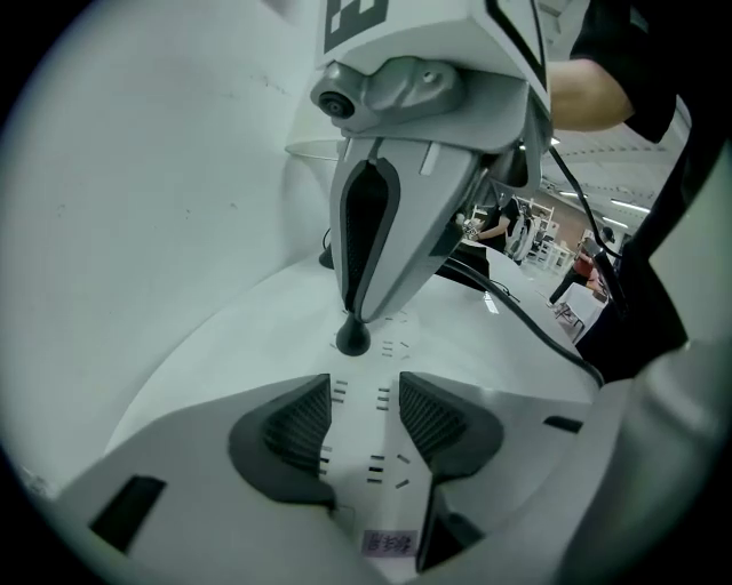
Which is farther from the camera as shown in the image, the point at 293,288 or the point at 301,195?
the point at 301,195

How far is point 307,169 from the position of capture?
0.278 metres

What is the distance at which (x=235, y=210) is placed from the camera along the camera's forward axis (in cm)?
17.8

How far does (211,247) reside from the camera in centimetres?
16.0

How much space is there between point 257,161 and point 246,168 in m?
0.024

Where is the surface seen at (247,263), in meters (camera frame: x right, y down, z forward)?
(-0.174, -0.044, 0.221)

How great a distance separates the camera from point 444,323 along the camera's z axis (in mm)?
215

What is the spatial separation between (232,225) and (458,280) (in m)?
0.380

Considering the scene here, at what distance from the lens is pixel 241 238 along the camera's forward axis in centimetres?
20.1

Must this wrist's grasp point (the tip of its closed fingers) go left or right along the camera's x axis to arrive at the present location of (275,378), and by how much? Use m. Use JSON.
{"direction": "left", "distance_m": 0.088}

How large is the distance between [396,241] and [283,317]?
0.583 feet

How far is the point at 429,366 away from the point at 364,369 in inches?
2.90

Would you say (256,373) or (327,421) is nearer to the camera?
(327,421)

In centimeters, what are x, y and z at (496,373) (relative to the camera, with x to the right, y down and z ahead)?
(14.3, 8.8, 15.3)

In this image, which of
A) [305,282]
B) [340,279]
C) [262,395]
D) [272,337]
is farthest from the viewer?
[305,282]

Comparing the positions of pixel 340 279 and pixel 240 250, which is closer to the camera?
pixel 340 279

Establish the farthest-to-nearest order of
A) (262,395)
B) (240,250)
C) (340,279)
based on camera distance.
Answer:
(240,250), (340,279), (262,395)

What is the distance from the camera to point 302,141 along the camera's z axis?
0.159 metres

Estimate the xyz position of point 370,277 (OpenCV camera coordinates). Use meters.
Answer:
(0.002, -0.008, 0.090)

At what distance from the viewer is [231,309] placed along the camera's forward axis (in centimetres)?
19.5

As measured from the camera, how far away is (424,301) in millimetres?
251

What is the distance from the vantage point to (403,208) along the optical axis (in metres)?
0.064

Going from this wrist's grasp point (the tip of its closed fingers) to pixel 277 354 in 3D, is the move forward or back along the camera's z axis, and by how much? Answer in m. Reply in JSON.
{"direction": "forward", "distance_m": 0.042}

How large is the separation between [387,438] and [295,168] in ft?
1.238

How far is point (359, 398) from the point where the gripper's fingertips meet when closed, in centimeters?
2.2

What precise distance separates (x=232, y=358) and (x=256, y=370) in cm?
3.3

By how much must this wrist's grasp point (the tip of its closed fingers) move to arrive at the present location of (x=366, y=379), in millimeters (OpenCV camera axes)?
(-8, 8, 4)
